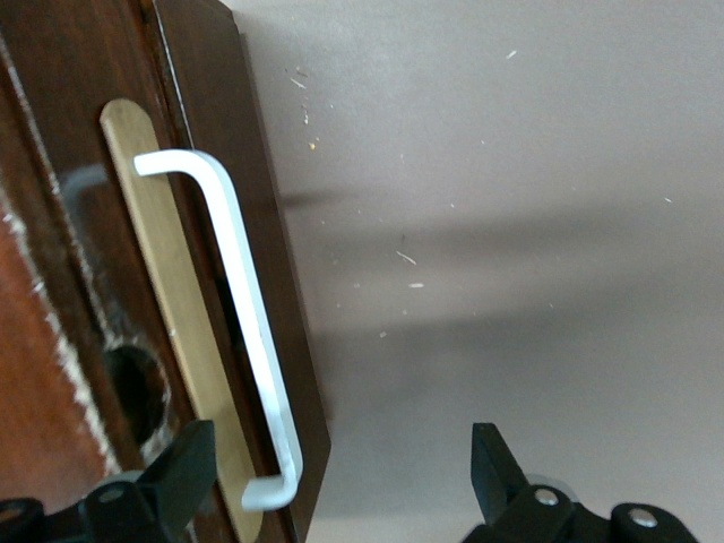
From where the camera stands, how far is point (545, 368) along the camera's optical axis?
1.117ft

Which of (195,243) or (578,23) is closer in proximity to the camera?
(195,243)

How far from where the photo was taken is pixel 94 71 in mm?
149

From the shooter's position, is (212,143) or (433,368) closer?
(212,143)

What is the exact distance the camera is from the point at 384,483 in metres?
0.392

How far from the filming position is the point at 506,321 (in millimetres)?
332

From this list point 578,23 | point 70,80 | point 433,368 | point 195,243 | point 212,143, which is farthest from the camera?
point 433,368

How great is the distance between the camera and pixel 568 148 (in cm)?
29.0

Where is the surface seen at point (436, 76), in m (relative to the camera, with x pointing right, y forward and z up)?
(0.046, 0.285, 0.131)

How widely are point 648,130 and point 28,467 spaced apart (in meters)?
0.361

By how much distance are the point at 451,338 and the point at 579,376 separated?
0.340 feet

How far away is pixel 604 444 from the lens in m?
0.355

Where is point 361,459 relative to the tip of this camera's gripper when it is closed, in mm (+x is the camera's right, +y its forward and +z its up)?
(7, 222, -100)

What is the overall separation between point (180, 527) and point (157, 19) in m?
0.194

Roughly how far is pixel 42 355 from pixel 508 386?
0.310 m

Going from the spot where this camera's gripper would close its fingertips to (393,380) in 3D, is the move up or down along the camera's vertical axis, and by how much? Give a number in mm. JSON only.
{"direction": "down", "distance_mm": 23}

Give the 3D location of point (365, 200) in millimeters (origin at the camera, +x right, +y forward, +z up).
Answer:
(0, 316, 54)

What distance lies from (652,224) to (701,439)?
18.4 centimetres

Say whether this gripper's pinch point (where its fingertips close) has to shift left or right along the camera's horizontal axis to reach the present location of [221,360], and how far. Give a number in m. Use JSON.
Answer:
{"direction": "left", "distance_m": 0.055}

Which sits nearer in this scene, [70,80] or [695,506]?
[70,80]

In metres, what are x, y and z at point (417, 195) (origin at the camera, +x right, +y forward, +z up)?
(0.037, 0.310, 0.057)

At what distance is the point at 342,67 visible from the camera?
0.290 metres

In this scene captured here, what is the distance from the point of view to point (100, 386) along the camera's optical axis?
0.139 meters

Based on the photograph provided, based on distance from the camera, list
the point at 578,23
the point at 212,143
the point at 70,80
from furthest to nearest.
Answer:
the point at 578,23
the point at 212,143
the point at 70,80

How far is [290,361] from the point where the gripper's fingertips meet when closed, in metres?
0.142

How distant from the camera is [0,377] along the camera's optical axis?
5.29 inches

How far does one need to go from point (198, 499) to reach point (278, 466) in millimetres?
87
